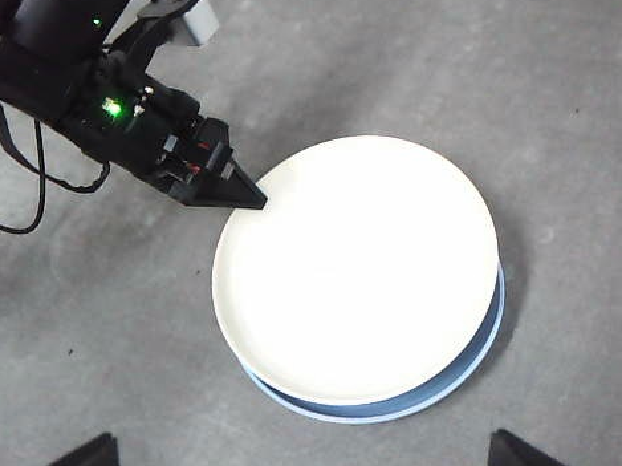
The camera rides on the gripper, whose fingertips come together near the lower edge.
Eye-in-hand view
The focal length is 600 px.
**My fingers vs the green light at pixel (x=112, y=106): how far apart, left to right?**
11.9 centimeters to the left

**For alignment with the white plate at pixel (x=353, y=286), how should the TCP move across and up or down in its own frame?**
3.6 centimeters to the right, 6.9 centimeters down

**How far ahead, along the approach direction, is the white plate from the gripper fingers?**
30.3 centimeters

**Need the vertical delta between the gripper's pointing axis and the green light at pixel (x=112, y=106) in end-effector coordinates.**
5.3 centimeters up

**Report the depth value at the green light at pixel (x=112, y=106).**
37.1 centimeters

